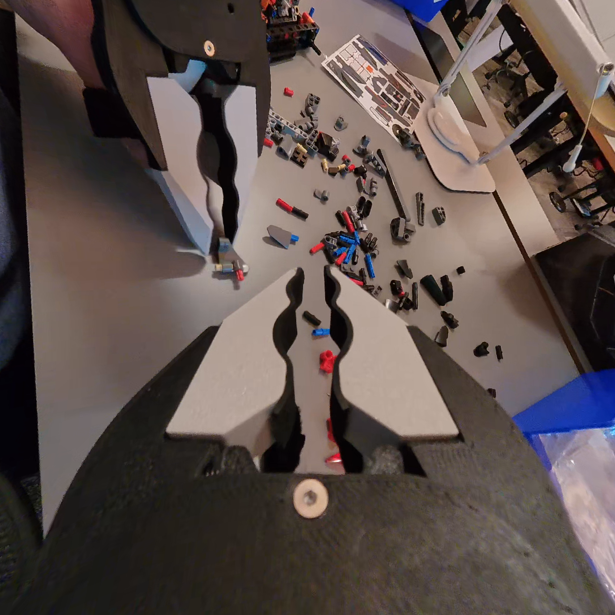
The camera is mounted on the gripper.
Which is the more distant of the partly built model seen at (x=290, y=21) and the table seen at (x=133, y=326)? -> the partly built model
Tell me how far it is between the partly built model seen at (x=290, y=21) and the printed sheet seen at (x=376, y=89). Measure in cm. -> approx. 15.0 cm
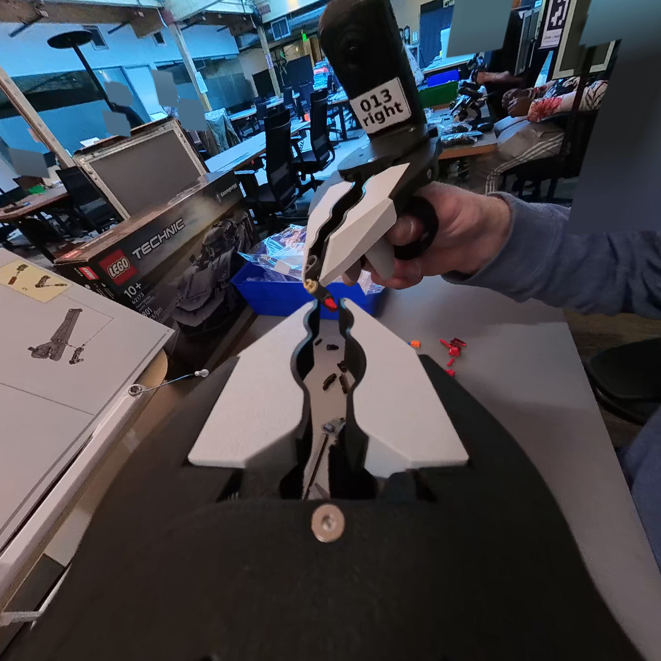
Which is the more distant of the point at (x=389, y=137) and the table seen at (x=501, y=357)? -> the table seen at (x=501, y=357)
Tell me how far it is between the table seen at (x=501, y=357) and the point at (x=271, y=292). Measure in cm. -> approx. 41.9 cm
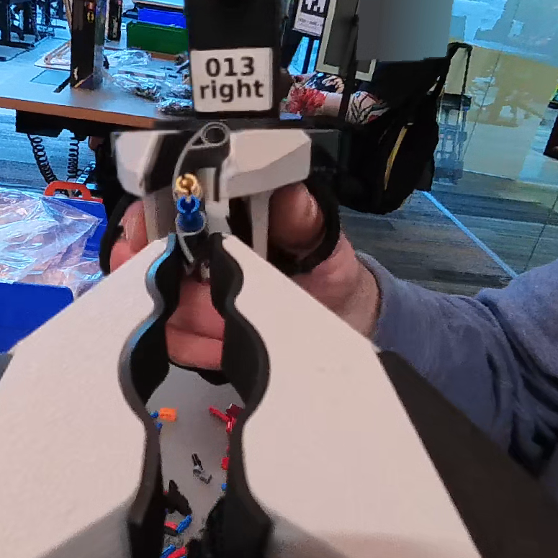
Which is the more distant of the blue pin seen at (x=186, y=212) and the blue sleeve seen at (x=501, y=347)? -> the blue sleeve
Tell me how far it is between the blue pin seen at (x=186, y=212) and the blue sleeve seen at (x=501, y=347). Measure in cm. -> approx. 33.7 cm
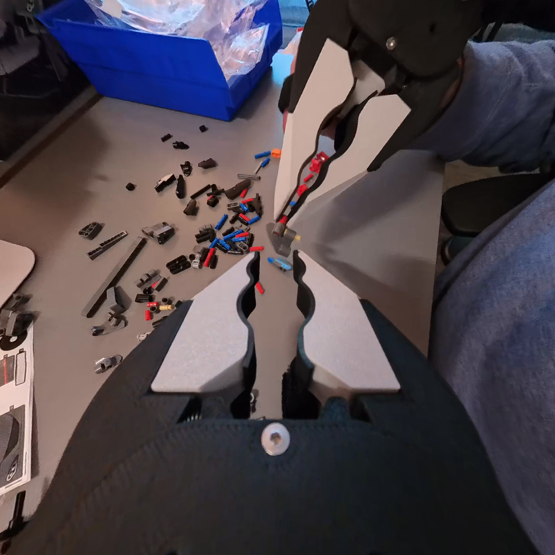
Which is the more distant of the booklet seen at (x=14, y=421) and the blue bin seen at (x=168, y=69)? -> the blue bin
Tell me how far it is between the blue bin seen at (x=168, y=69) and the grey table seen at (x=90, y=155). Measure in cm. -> approx. 17.1 cm
